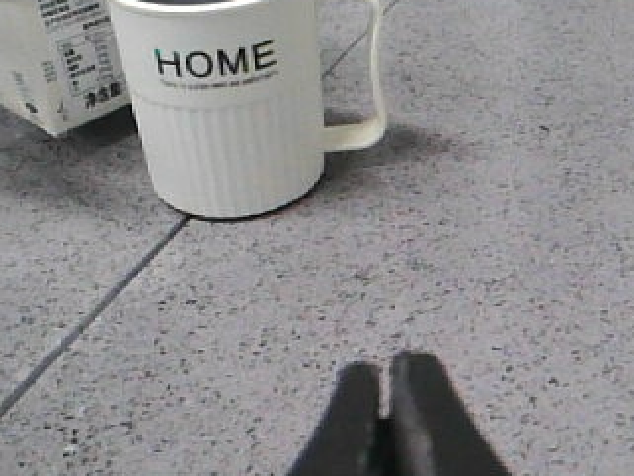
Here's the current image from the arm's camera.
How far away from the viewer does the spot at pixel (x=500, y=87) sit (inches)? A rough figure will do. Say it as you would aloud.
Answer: nineteen inches
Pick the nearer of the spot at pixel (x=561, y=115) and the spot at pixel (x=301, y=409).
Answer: the spot at pixel (x=301, y=409)
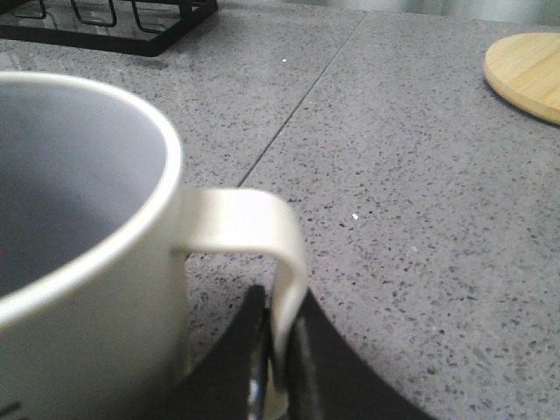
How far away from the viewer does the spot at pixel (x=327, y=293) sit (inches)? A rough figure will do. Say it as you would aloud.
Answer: seven inches
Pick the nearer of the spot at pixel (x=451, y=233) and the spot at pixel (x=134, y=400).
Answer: the spot at pixel (x=134, y=400)
